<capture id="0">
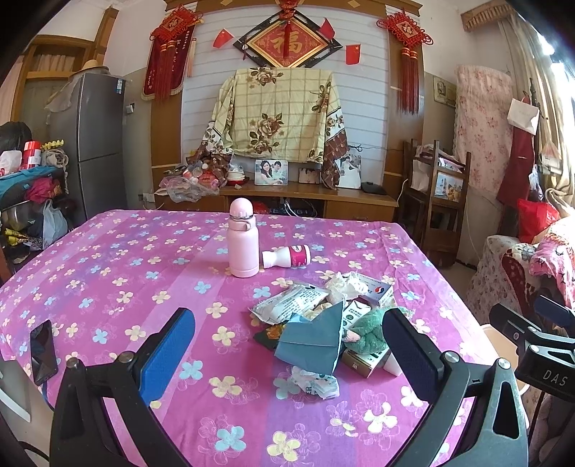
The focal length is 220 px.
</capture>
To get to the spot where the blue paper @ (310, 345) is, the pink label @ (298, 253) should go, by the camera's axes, 0.1 cm to the right, 10.2 cm down and 26.0 cm back.
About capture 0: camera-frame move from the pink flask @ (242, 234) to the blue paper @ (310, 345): 11.6 cm to the right, 14.2 cm down and 19.1 cm back
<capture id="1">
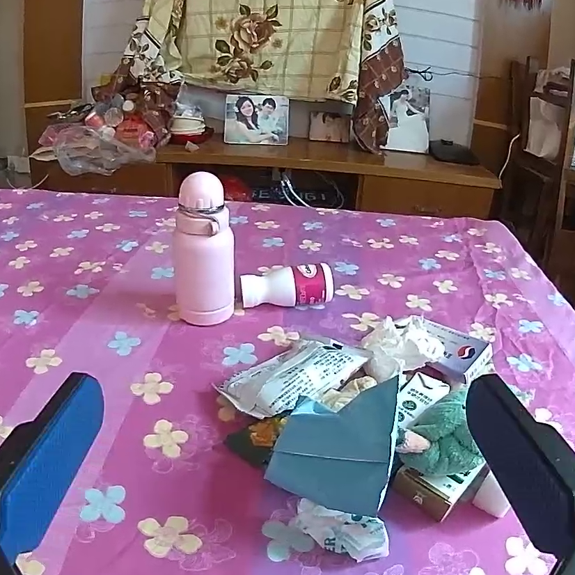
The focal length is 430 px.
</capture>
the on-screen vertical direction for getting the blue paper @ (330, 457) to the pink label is up
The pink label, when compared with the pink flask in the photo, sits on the right.
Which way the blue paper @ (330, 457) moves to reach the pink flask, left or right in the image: left.
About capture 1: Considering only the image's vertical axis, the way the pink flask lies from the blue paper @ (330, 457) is up.
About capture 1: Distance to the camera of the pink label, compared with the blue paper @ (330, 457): farther.
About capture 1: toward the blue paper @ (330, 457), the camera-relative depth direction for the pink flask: closer
